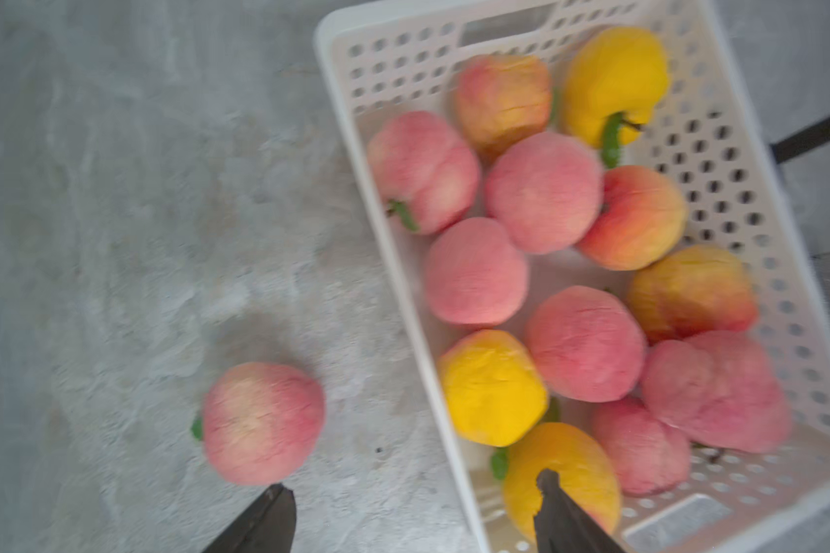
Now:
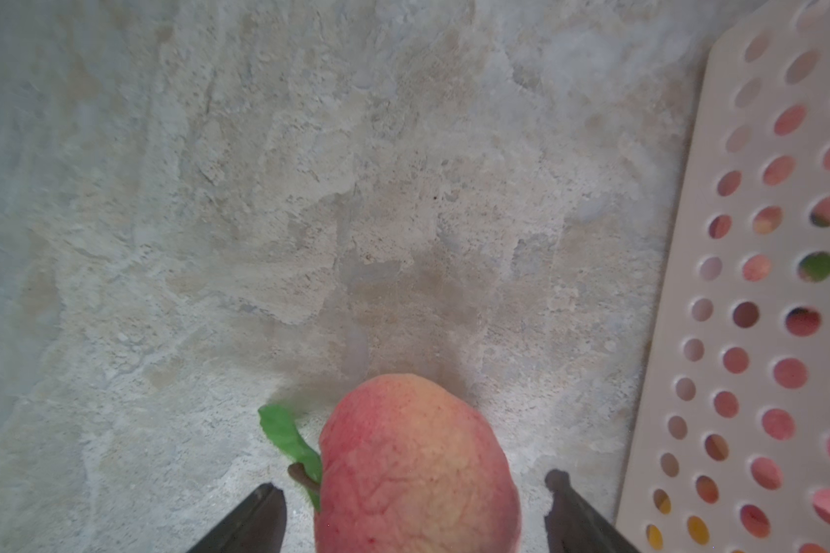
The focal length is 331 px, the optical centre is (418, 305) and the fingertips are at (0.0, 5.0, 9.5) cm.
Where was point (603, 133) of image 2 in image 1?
[314, 201]
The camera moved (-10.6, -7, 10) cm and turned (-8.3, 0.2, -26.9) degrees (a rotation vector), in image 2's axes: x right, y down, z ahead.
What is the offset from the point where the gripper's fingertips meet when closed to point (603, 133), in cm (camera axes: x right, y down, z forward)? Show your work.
In image 1: (314, 201)
Lens distortion: small
With the camera's turn undone = (314, 201) rotated by (8.3, -0.2, 26.9) degrees = (380, 107)
Disparity in x = 380 − 603 = -223 px
Pixels from centre = 380 − 418 = -38 px
Depth = (focal length × move right − pixels from centre × move ahead) ÷ disparity = (331 × (-10.6) − (-38) × 10) ÷ (-223) = (-3508.6 − (-380)) ÷ (-223) = -3128.6 ÷ (-223) = 14.0 cm
Right of the camera ≈ 7.9 cm
Down from the camera ≈ -6.8 cm
From the fingertips = (right, down, depth) − fingertips = (7.9, -6.8, 14.0) − (0.0, 5.0, 9.5) = (7.9, -11.8, 4.5) cm
Would closing now pinch that exact spot? no
